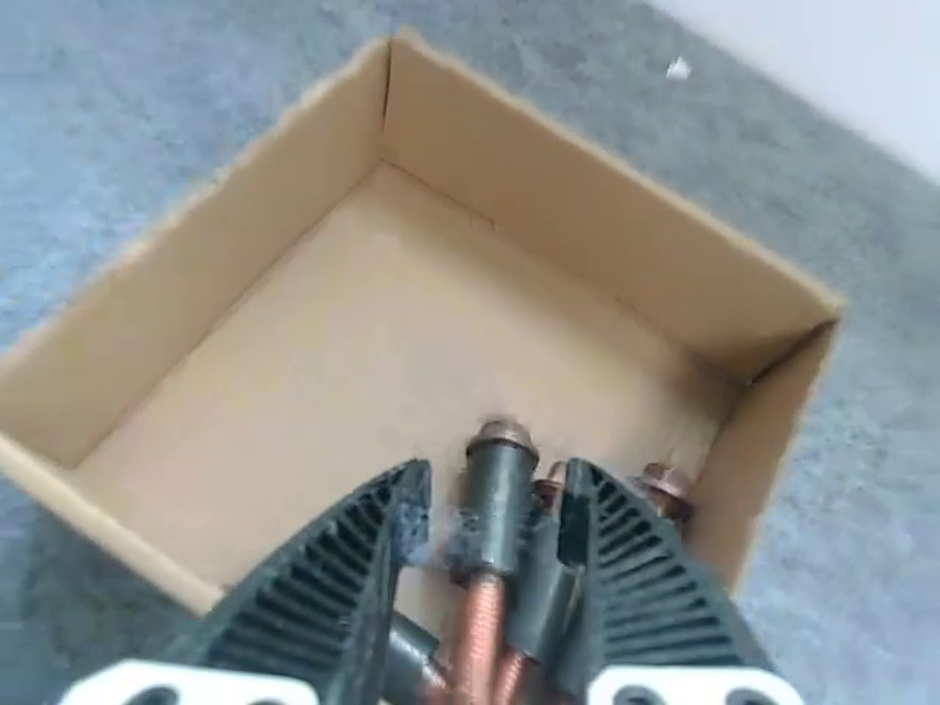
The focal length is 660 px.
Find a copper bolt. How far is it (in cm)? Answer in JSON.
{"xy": [481, 617], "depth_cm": 16.1}
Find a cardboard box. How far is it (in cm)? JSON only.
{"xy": [419, 263], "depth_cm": 22.6}
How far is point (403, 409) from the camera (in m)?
0.203
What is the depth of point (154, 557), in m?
0.124
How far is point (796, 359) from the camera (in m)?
0.199
